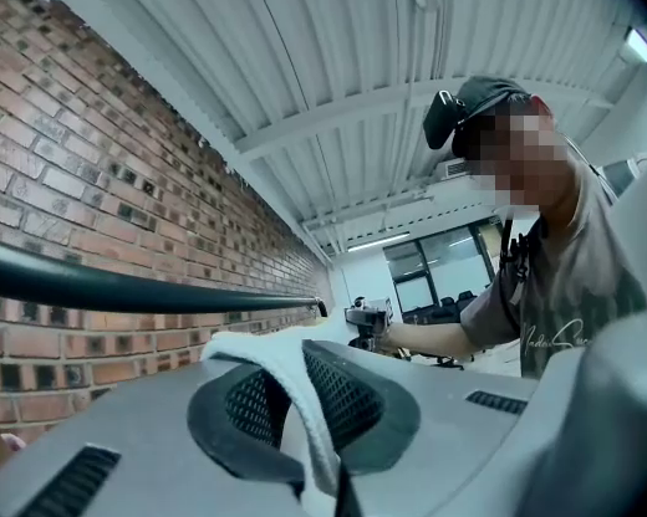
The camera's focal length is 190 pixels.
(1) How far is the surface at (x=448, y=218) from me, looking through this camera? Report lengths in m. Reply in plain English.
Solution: It's about 4.25 metres away.
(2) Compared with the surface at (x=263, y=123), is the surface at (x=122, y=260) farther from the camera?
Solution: nope
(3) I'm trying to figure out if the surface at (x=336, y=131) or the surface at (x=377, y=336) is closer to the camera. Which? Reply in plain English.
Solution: The surface at (x=377, y=336), I think.
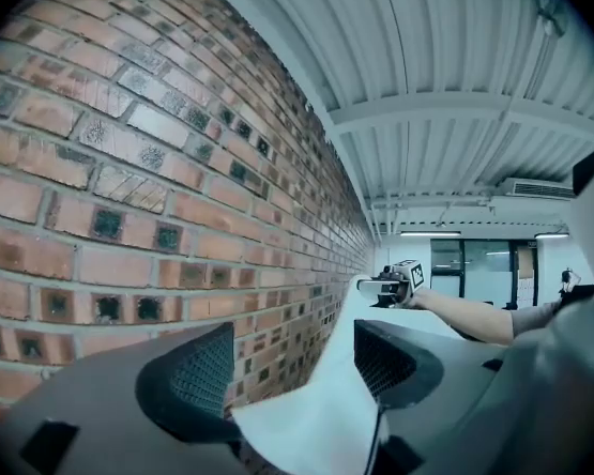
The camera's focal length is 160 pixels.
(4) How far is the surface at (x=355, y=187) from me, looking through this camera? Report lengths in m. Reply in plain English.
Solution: It's about 1.65 metres away.
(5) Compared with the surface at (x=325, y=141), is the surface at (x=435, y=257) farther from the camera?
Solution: yep
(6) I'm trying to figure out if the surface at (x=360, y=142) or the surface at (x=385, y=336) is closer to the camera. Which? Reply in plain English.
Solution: The surface at (x=385, y=336), I think.
